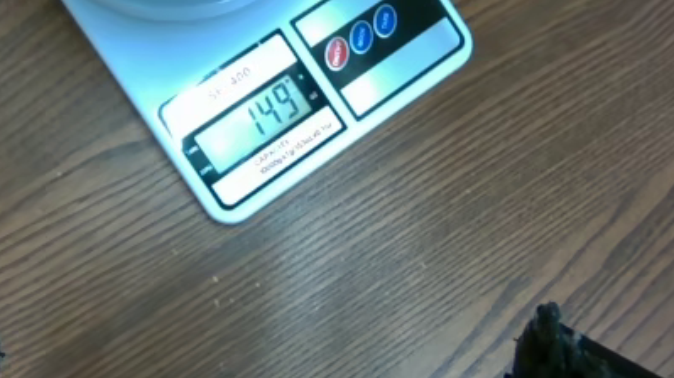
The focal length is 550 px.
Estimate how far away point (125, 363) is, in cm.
24.4
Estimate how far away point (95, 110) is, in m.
0.261
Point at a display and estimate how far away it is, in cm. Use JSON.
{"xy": [245, 130], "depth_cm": 24.6}
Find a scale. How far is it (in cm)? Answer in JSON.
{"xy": [267, 66], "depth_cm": 24.9}
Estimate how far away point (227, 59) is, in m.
0.247
